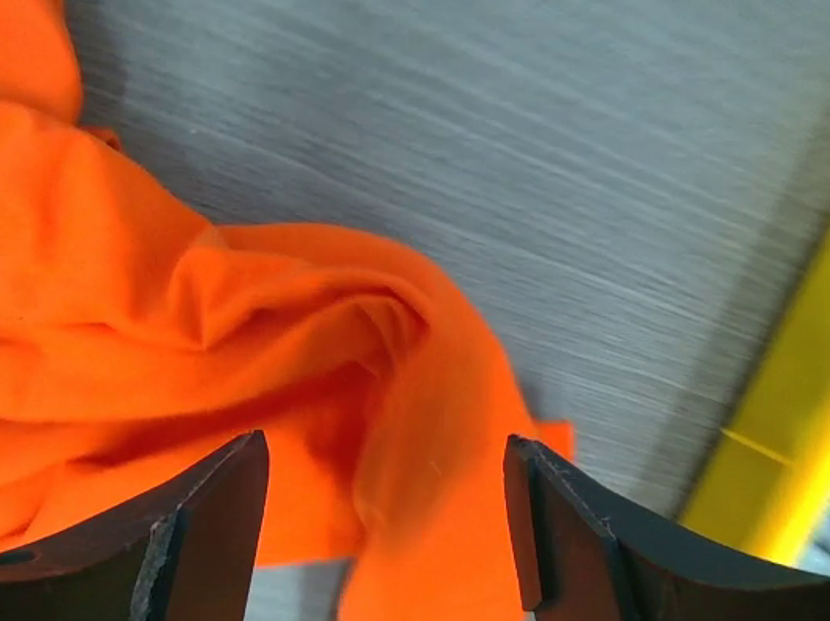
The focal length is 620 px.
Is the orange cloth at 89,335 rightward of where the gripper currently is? No.
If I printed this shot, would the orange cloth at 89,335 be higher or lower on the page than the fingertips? Higher.
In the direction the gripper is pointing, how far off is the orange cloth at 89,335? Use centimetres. 4.4 cm.
